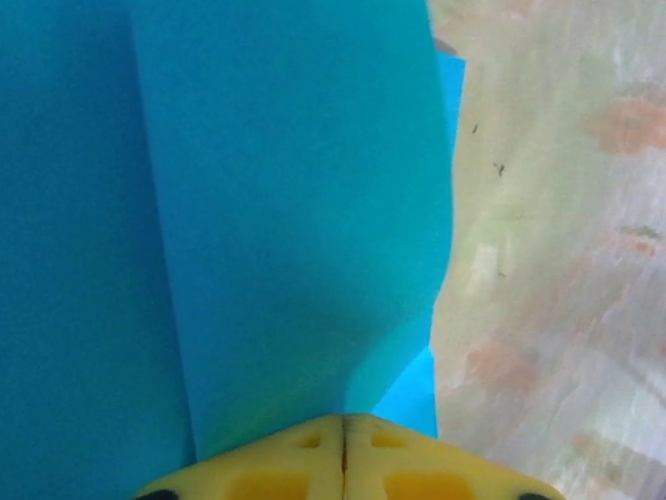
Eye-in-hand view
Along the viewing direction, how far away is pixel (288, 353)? 7.6 centimeters
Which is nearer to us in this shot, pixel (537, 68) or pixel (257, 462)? pixel (257, 462)
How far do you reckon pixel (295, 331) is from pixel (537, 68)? 9.0 centimeters
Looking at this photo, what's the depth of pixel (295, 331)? 7.5 centimeters
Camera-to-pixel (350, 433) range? 8.1 centimeters
